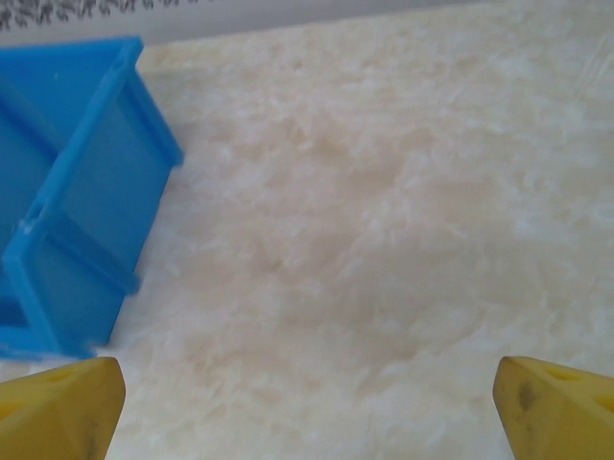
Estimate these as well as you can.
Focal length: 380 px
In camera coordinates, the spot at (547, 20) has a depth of 420 millimetres.
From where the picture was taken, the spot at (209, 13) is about 491 millimetres away.
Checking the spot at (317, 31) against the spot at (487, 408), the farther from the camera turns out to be the spot at (317, 31).
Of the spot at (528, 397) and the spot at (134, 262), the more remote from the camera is the spot at (134, 262).
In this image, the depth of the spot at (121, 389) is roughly 94 millimetres.
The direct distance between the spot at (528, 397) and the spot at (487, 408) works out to 175 millimetres.
